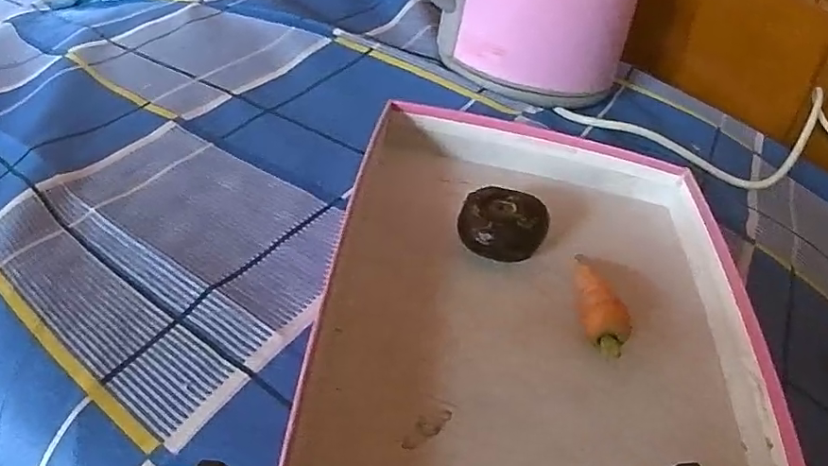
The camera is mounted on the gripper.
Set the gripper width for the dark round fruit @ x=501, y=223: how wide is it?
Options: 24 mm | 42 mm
42 mm
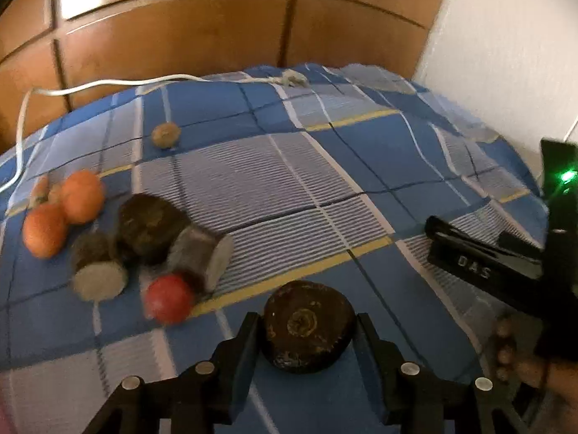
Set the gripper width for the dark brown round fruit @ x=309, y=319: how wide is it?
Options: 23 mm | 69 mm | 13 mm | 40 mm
40 mm
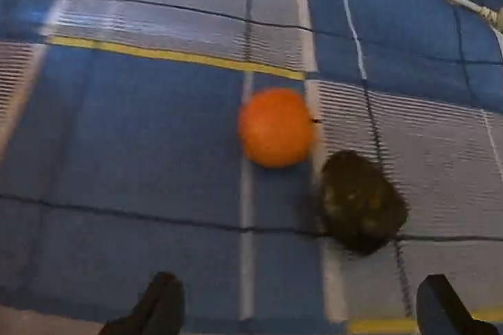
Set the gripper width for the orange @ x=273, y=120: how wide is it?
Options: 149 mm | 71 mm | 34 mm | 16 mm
34 mm
